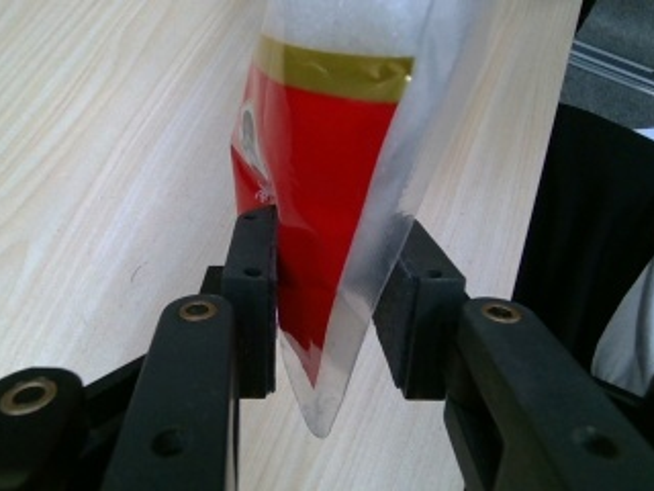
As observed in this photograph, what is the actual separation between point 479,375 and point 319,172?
42 millimetres

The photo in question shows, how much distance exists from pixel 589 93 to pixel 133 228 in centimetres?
128.0

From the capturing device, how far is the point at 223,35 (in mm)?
278

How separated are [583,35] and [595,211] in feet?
3.79

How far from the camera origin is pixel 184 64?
26.6cm

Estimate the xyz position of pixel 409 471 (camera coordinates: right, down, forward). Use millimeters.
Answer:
(36, 101, 200)

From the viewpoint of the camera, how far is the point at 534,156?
0.28 meters

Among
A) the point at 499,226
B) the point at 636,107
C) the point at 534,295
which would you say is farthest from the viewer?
the point at 636,107

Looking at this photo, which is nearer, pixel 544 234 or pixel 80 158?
pixel 80 158

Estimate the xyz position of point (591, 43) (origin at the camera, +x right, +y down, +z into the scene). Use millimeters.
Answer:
(706, -540, 1238)

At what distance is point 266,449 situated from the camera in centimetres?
19.4

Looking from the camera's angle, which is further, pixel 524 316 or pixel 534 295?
pixel 534 295

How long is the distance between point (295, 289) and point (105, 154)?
7.53 inches

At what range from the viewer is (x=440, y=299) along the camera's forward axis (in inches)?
3.32

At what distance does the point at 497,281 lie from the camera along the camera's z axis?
24.1 cm

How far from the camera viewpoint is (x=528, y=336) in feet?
0.24

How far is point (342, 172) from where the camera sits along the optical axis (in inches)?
3.04

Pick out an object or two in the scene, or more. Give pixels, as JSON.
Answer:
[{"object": "bag", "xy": [321, 154]}]
